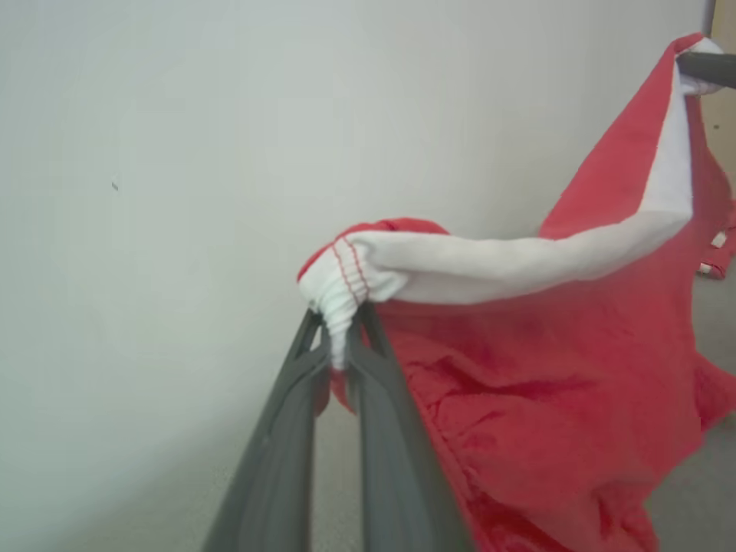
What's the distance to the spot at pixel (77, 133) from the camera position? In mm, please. 335 millimetres
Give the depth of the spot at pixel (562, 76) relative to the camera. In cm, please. 75.6 centimetres
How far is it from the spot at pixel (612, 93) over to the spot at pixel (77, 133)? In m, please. 1.028 metres
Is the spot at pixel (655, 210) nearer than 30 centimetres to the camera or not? Yep
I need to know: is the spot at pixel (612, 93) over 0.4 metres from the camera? Yep
